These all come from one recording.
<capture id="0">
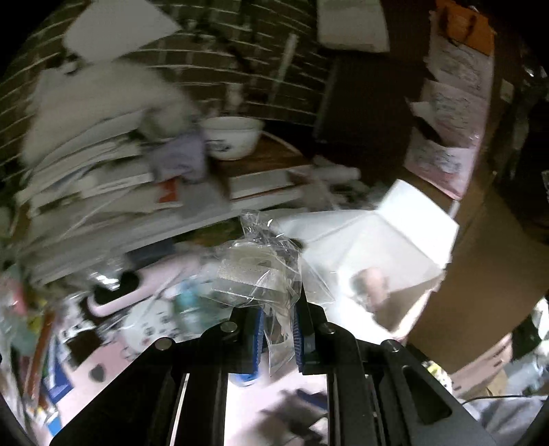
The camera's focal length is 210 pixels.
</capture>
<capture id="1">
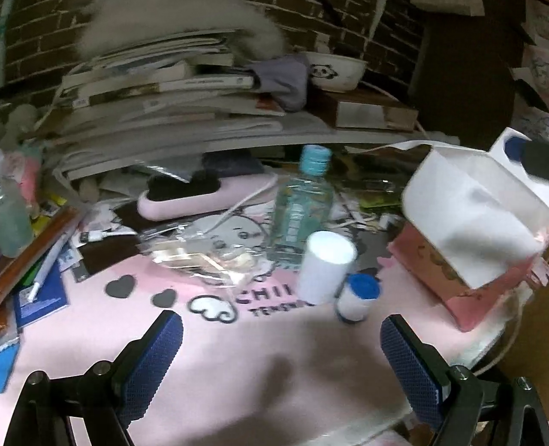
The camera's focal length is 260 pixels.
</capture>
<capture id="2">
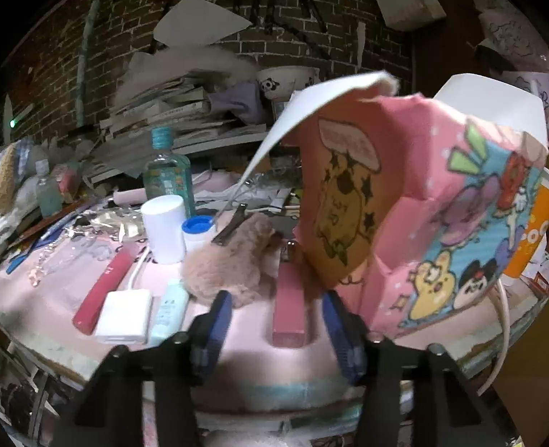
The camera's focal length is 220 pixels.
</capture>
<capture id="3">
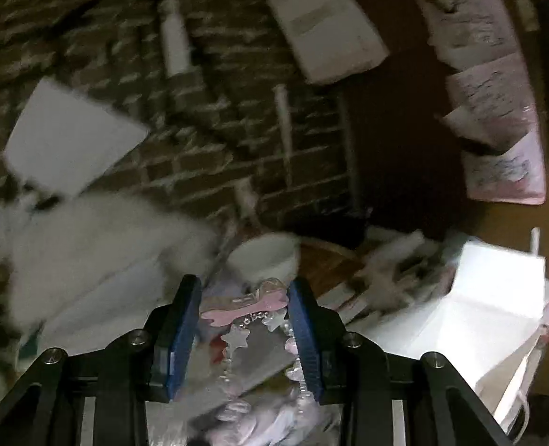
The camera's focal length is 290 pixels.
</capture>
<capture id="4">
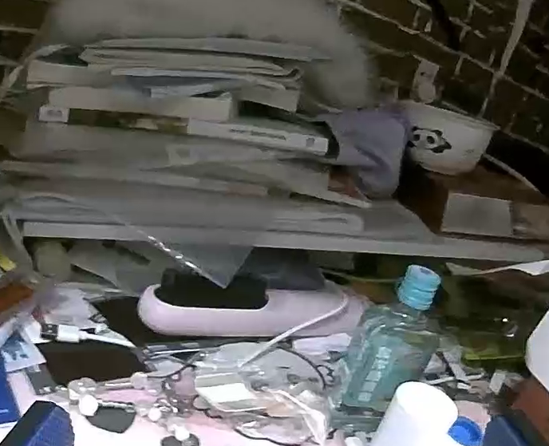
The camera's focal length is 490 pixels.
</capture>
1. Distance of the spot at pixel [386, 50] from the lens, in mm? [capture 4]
730 mm
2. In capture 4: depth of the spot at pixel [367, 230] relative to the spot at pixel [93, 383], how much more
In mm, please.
156 mm
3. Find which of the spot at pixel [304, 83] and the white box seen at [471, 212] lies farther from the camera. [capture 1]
the spot at pixel [304, 83]
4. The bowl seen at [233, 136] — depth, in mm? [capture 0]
307 mm
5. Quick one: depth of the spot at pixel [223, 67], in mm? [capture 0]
440 mm
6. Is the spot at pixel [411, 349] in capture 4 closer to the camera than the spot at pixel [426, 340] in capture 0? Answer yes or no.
yes
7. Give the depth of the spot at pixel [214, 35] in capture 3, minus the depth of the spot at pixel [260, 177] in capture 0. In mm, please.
254 mm
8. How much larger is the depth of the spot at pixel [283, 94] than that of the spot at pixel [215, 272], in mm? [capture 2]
205 mm
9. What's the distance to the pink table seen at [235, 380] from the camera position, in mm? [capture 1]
153 mm
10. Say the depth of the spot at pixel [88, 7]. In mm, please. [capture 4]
426 mm
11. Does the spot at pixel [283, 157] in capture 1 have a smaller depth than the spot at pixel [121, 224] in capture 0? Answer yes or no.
no
